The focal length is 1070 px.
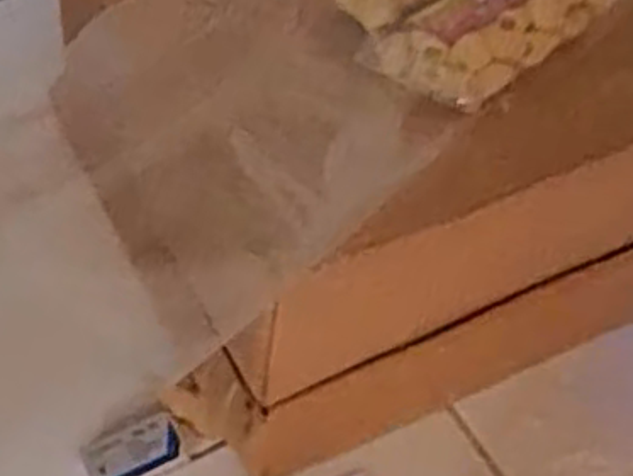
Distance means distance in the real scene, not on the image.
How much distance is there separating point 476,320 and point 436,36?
0.461 ft

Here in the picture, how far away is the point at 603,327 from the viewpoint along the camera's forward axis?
0.628 metres

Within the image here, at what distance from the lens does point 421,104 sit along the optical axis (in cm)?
47.8

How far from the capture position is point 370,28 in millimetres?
503

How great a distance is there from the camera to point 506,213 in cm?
47.3

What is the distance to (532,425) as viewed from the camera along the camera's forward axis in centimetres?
61.3

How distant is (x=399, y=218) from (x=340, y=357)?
7.6 cm

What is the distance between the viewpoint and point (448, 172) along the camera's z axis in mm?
458

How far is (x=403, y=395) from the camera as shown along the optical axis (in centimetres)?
55.7

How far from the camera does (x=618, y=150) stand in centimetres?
48.3

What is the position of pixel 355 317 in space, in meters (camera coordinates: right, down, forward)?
(0.015, 0.033, 0.466)

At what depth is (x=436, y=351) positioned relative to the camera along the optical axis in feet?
1.763

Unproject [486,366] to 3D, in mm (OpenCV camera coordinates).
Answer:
(87, 66, 581)

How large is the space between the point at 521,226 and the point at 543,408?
0.170m

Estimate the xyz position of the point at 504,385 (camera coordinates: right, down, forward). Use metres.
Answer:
(0.104, 0.082, 0.630)
